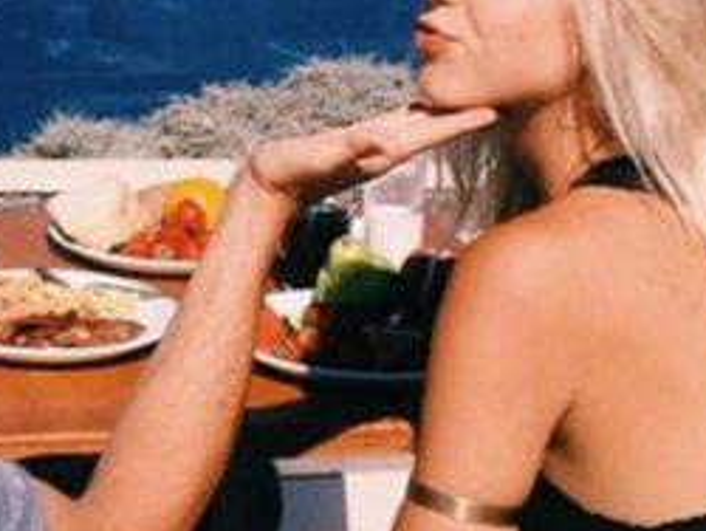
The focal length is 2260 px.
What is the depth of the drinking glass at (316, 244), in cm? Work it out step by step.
Endpoints: (338, 199), (279, 287)
True size ≈ 11.5 cm
Apparent size = √((338 − 279)² + (287 − 199)²) = 106 px
Depth = focal length × true size ÷ apparent size = 2260 × 11.5 ÷ 106 = 245.2 cm
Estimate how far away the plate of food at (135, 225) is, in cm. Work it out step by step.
Endpoints: (45, 212), (226, 200)
True size ≈ 20.3 cm
Apparent size = √((226 − 45)² + (212 − 200)²) = 181 px
Depth = focal length × true size ÷ apparent size = 2260 × 20.3 ÷ 181 = 253.5 cm
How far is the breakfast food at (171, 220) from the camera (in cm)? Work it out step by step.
Endpoints: (210, 178), (149, 261)
True size ≈ 11.7 cm
Apparent size = √((210 − 149)² + (261 − 178)²) = 103 px
Depth = focal length × true size ÷ apparent size = 2260 × 11.7 ÷ 103 = 256.7 cm
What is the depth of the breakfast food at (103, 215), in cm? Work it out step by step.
Endpoints: (46, 212), (148, 212)
True size ≈ 11.4 cm
Apparent size = 148 − 46 = 102 px
Depth = focal length × true size ÷ apparent size = 2260 × 11.4 ÷ 102 = 252.6 cm
